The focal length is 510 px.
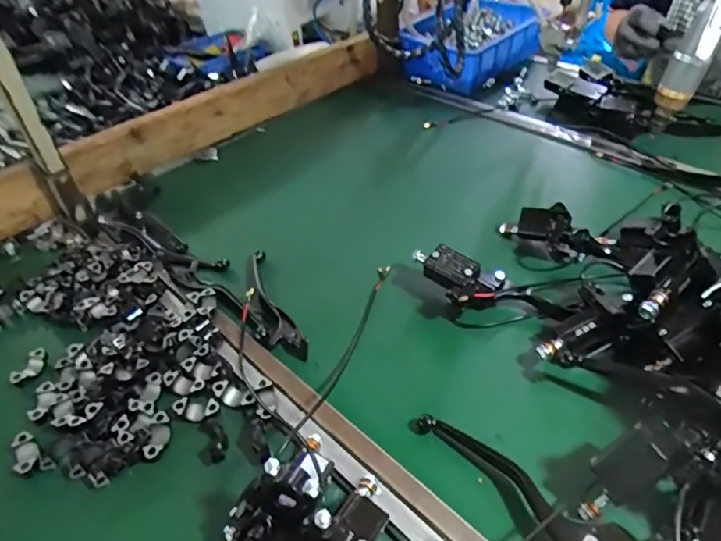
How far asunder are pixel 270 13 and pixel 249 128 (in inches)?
13.88

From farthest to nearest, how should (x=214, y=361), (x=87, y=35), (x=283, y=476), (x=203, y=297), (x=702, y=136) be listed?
(x=87, y=35)
(x=702, y=136)
(x=203, y=297)
(x=214, y=361)
(x=283, y=476)

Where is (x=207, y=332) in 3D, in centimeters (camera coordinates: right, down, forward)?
(-16.7, 6.8, 55.7)

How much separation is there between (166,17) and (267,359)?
3.833 ft

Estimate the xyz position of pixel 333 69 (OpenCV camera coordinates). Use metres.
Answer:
(-0.052, -0.392, 0.996)

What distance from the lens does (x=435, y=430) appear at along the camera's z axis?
0.456 meters

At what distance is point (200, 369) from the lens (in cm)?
52.2

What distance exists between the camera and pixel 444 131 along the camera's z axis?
35.71 inches

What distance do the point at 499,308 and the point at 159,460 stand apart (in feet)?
1.253

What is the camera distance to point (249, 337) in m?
0.553

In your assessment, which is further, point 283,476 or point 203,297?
point 203,297

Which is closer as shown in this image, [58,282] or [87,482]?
[87,482]

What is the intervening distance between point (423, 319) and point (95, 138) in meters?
0.563

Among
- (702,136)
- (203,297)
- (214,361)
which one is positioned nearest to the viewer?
(214,361)

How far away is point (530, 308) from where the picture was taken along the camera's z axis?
0.578m

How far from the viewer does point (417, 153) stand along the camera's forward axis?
85.3 centimetres

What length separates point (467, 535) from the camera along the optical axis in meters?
0.389

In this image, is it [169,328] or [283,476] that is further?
[169,328]

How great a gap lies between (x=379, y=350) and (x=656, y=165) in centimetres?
53.7

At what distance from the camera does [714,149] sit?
2.679 feet

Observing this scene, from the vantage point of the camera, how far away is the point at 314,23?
115.5cm

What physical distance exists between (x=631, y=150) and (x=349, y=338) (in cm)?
58.5

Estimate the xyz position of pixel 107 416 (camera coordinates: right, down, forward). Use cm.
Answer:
(-24.1, 13.9, 48.3)
